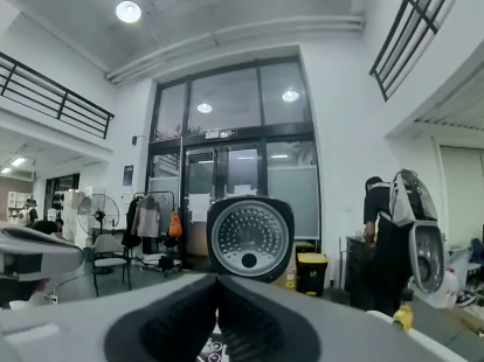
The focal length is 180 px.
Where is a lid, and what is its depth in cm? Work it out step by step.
Position in the image: (250, 236)
Endpoints: (207, 238), (294, 238)
Size in the image = 294 - 207 = 87 px
Actual size ≈ 25.7 cm
Depth = focal length × actual size / size in the image = 180 × 25.7 / 87 = 53.2 cm
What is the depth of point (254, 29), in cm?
282.3
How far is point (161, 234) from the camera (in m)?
3.44
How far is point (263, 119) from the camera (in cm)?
316.8
